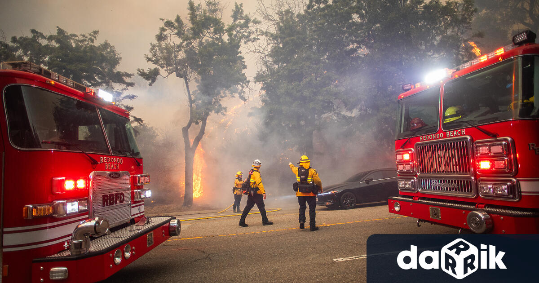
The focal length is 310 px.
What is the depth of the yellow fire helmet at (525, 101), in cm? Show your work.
Opposite edges: (507, 107), (534, 99)
True span ≈ 34.6 cm
Span in pixels = √((534 - 507)² + (107 - 99)²) = 28 px
Depth = focal length × true span / span in pixels = 310 × 34.6 / 28 = 383.1 cm
